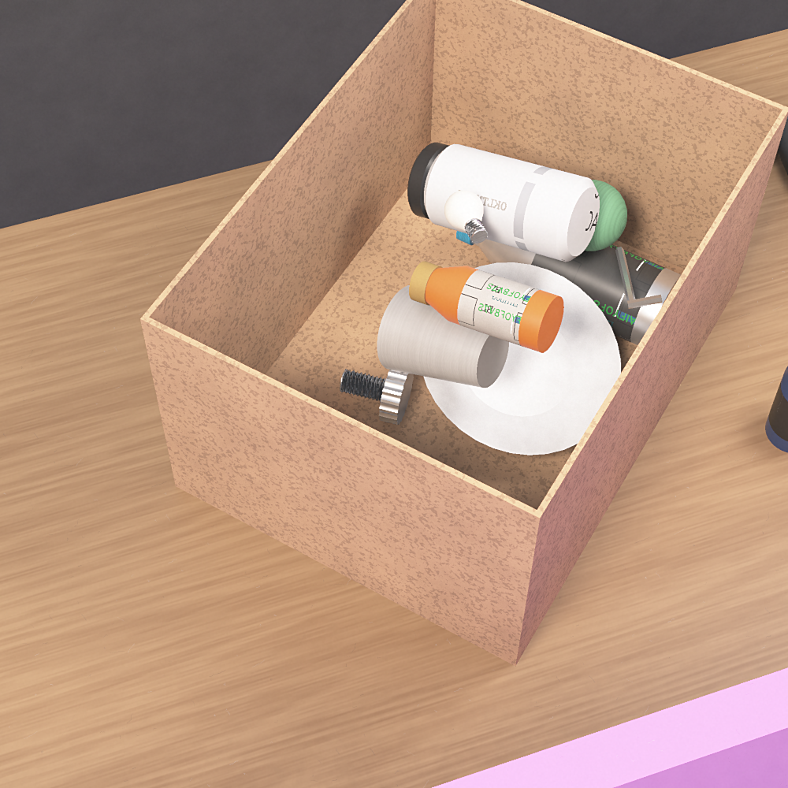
What is the depth value of the hex key at (629, 286)? -> ~1.26 metres
Tell me how far into the scene the jar at (508, 198) sits, measured from the camera. -> ~1.22 metres
If you measured straight from the hex key at (629, 286) to the bolt at (381, 391) with a ruler, what would you get? -> ~0.21 metres
